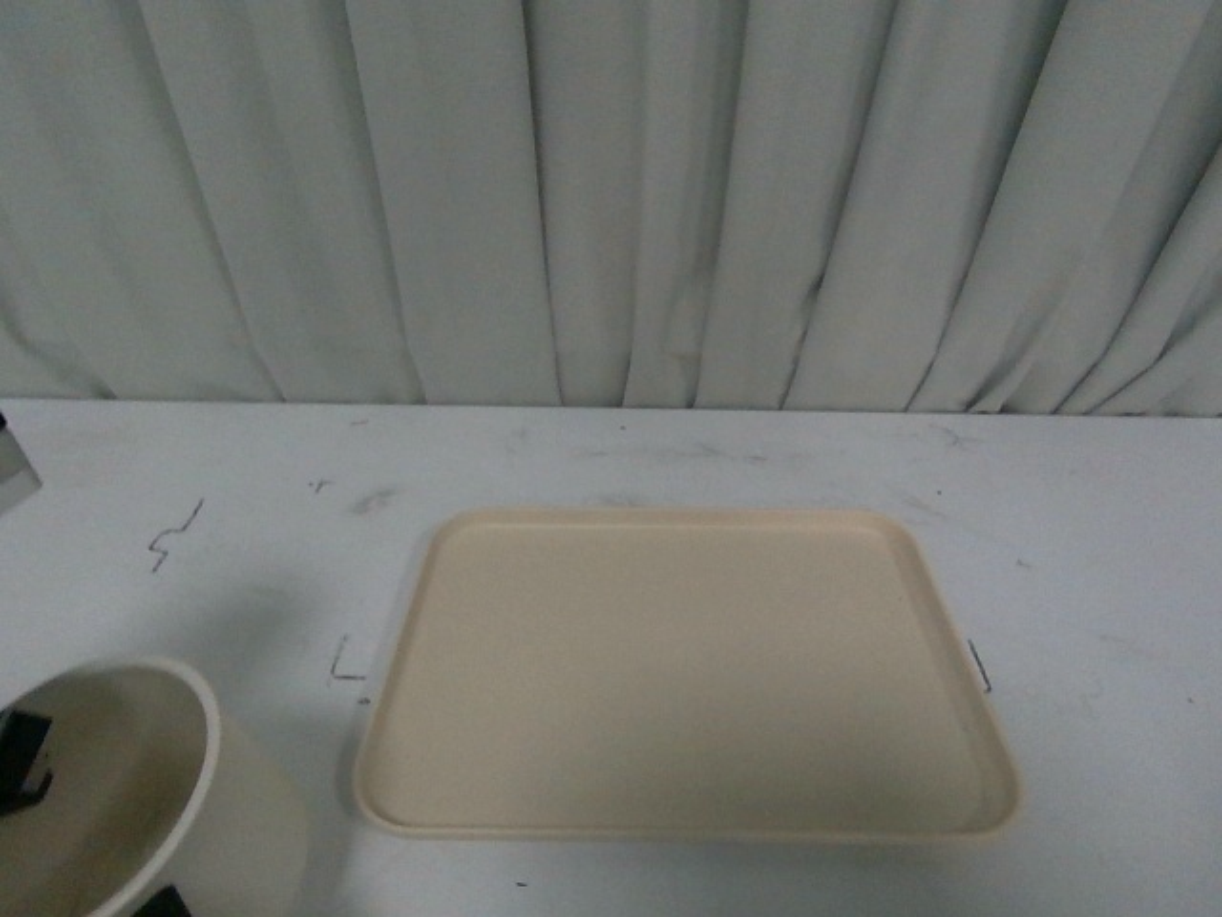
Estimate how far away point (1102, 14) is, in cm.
40.5
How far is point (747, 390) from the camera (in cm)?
57.8
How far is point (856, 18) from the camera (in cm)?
42.7
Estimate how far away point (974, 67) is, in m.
0.440
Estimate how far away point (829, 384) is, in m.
0.581
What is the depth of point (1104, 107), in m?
0.427
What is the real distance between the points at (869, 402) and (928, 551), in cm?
16.0
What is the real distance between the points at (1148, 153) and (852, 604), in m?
0.327
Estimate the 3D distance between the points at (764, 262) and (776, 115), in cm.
9.5
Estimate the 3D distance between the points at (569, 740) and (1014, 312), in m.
0.416
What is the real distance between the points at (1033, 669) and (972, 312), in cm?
25.7
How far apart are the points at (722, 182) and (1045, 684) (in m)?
0.357
